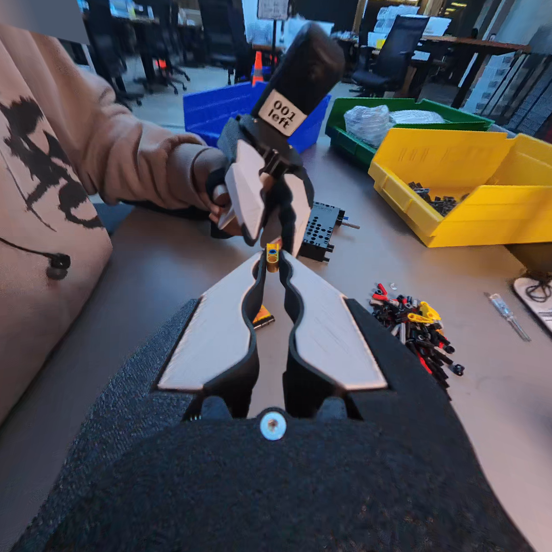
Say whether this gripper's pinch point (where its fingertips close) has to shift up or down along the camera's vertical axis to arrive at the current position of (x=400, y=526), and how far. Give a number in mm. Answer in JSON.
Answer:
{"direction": "down", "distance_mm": 56}

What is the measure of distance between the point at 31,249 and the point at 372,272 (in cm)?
33.7

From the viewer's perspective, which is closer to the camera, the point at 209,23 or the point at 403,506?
the point at 403,506

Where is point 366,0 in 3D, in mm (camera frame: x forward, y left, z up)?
(4810, -1872, 5718)

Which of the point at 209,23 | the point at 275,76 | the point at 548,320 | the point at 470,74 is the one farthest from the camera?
the point at 209,23

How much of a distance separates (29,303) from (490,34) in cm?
720.2

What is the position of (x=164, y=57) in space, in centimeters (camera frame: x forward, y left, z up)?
(347.7, 168.1, 327.8)

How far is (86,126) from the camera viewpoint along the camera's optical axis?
11.22 inches

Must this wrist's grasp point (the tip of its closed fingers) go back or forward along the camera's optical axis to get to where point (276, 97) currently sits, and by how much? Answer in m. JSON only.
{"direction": "forward", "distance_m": 0.059}

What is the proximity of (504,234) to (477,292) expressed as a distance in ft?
0.418

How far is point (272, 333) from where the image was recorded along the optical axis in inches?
9.00

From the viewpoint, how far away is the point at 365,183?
1.569 ft

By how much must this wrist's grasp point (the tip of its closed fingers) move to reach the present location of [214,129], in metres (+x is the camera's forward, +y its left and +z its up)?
(0.379, 0.142, 0.321)

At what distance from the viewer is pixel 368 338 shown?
78mm

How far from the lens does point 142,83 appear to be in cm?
368.0

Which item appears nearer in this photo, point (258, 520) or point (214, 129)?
point (258, 520)

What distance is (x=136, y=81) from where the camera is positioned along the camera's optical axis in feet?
12.012

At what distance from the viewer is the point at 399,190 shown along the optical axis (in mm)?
365

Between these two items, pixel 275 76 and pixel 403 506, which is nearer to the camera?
pixel 403 506

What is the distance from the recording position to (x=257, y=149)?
0.675 feet

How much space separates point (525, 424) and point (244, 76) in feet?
11.020

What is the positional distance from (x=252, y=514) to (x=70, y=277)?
0.809ft

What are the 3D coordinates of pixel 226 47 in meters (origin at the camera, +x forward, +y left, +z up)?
(2.930, 0.631, 2.886)

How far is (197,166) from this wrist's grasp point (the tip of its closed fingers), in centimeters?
18.0

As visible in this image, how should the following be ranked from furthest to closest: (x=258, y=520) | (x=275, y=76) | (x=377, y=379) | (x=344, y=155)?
(x=344, y=155) → (x=275, y=76) → (x=377, y=379) → (x=258, y=520)

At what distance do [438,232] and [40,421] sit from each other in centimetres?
44.8

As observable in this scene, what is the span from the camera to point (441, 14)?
4.655 meters
